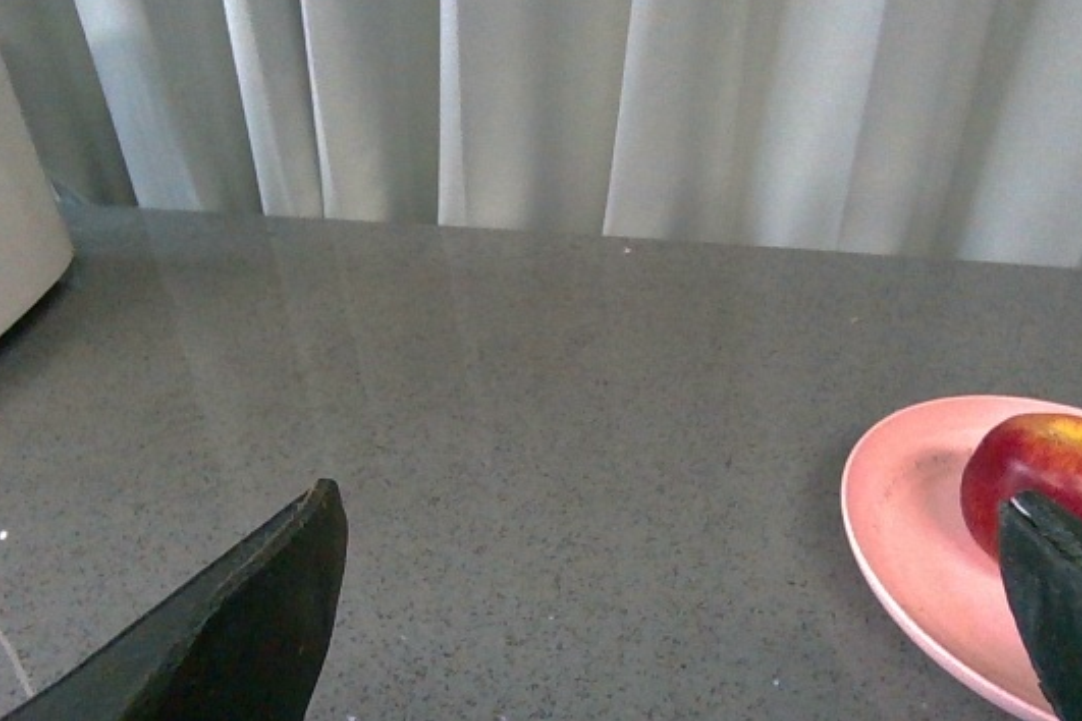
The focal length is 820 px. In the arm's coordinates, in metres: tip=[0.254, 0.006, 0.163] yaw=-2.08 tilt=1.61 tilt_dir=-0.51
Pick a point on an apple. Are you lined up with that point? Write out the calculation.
Apple: at (1060, 455)
Going straight down, the gripper lands: below the picture
Error right in the picture ≈ 0.212 m
Error up in the picture ≈ 0.226 m
Picture right, in the arm's axes = (cos(yaw), sin(yaw)) = (cos(-2.08), sin(-2.08)) = (-0.487, -0.873)
Picture up, in the arm's axes = (-sin(yaw), cos(yaw)) = (0.873, -0.487)
Move = error right × picture right + error up × picture up = 0.212 × (-0.487, -0.873) + 0.226 × (0.873, -0.487) = (0.094, -0.295) m
Target = tip + move = (0.254, 0.006) + (0.094, -0.295) = (0.348, -0.289) m
Length of the move = √(0.094² + (-0.295)²) = 0.310 m
Lined up (within 0.02 m)? 0.310 ≥ 0.02, so no
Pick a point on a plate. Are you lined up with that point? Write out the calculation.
Plate: at (920, 557)
Going straight down, the gripper lands: below the picture
Error right in the picture ≈ 0.164 m
Error up in the picture ≈ 0.232 m
Picture right, in the arm's axes = (cos(yaw), sin(yaw)) = (cos(-2.08), sin(-2.08)) = (-0.487, -0.873)
Picture up, in the arm's axes = (-sin(yaw), cos(yaw)) = (0.873, -0.487)
Move = error right × picture right + error up × picture up = 0.164 × (-0.487, -0.873) + 0.232 × (0.873, -0.487) = (0.123, -0.256) m
Target = tip + move = (0.254, 0.006) + (0.123, -0.256) = (0.377, -0.250) m
Length of the move = √(0.123² + (-0.256)²) = 0.284 m
Lined up (within 0.02 m)? 0.284 ≥ 0.02, so no
